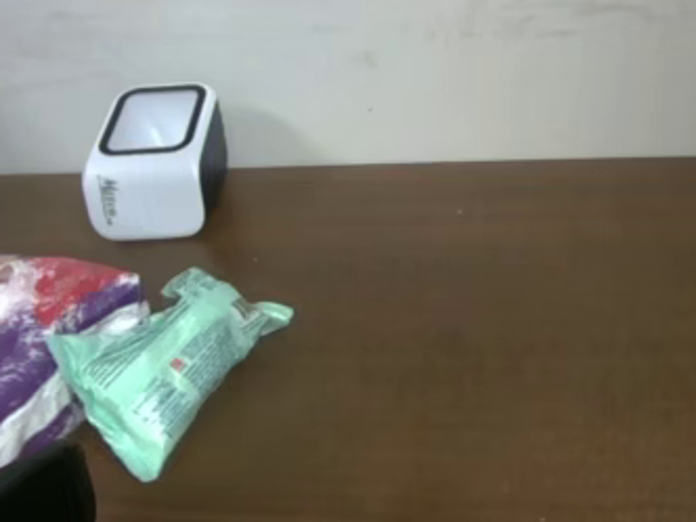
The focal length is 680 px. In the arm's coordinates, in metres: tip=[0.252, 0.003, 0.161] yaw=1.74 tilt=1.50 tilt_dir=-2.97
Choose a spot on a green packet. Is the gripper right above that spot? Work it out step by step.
Green packet: pixel (145, 372)
Spot straight below the gripper: below the image
Gap right in the image ≈ -0.141 m
Gap up in the image ≈ 0.182 m
Image right, in the arm's axes = (cos(yaw), sin(yaw)) = (cos(1.74), sin(1.74)) = (-0.168, 0.986)
Image up, in the arm's axes = (-sin(yaw), cos(yaw)) = (-0.986, -0.168)
Move = gap right · image right + gap up · image up = -0.141 · (-0.168, 0.986) + 0.182 · (-0.986, -0.168) = (-0.156, -0.170) m
Goal = tip + move = (0.252, 0.003) + (-0.156, -0.170) = (0.096, -0.167) m
Distance to move = √((-0.156)² + (-0.170)²) = 0.231 m
Lined up (within 0.02 m)? 0.231 ≥ 0.02, so no
